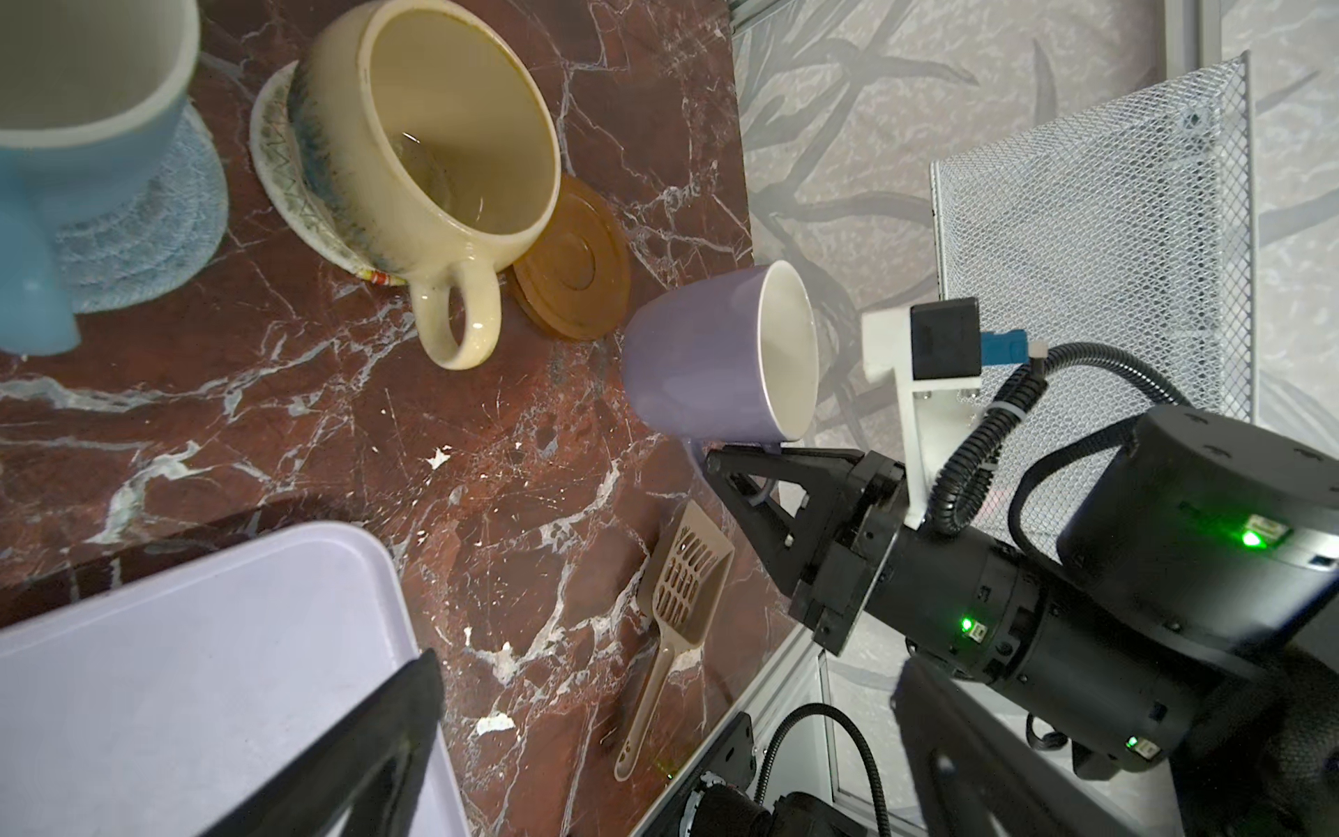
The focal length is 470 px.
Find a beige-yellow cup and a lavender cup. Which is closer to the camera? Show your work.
Beige-yellow cup: pixel (425, 137), depth ≈ 24.9 cm
Lavender cup: pixel (722, 341), depth ≈ 22.6 cm
Compare the depths: 22.6 < 24.9
Closer: lavender cup
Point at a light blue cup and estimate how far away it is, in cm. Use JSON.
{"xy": [137, 36], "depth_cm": 12.5}
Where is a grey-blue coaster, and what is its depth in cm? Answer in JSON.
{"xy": [132, 254], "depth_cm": 17.8}
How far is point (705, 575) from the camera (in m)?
0.45
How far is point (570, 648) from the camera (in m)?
0.34
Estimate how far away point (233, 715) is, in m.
0.20
